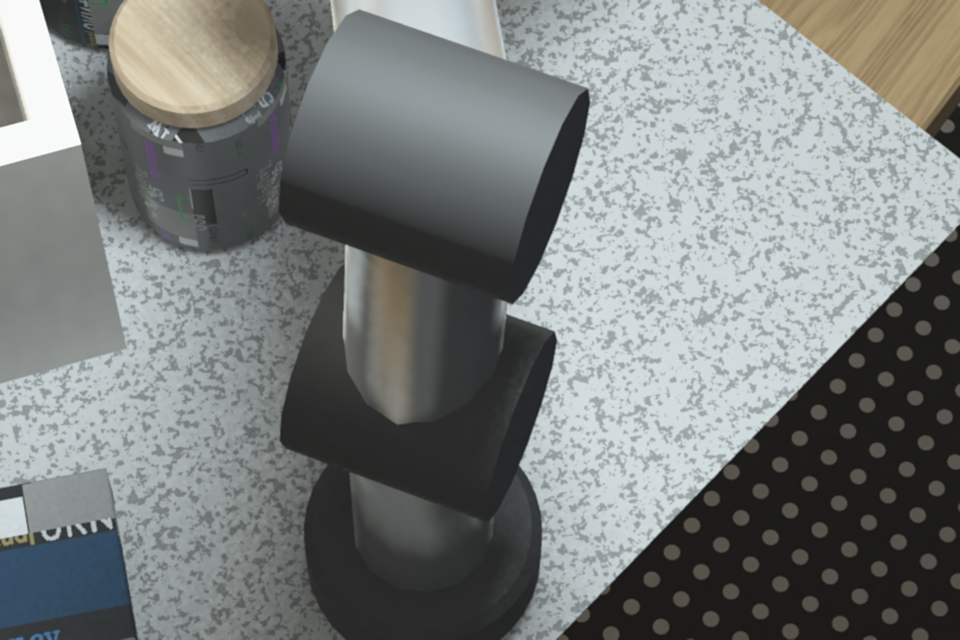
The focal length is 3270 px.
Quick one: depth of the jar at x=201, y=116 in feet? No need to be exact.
4 ft
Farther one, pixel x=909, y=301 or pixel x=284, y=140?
pixel x=909, y=301
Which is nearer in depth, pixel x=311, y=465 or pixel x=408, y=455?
pixel x=408, y=455
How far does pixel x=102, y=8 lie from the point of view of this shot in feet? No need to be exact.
4 ft
